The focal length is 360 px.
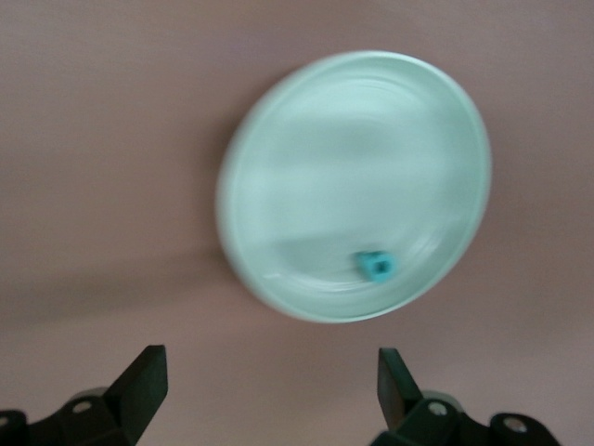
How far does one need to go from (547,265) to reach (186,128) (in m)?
0.362

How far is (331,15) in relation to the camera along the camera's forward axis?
0.229 metres

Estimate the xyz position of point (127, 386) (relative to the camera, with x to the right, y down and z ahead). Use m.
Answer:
(-0.056, 0.053, 0.116)

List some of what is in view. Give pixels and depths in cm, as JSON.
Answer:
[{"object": "green plate", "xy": [278, 121], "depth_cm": 23.1}]

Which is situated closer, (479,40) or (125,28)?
(125,28)

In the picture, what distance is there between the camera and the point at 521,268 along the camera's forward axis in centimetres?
35.2

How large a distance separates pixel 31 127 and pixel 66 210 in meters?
0.054

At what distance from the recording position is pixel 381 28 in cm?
23.9

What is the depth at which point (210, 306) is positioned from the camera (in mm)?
287

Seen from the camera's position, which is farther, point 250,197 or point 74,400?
point 250,197

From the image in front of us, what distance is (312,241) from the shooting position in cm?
27.6

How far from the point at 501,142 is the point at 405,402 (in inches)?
10.07

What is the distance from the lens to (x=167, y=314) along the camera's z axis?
0.281 m

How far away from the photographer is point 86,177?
9.08 inches

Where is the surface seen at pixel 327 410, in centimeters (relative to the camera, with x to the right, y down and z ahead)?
(2.8, 18.8, 36.2)

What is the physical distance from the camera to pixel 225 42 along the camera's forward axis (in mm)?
221

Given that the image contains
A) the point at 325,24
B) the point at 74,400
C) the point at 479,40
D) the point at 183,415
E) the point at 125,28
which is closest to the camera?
the point at 74,400

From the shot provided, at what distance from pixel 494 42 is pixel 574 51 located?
7.4 cm
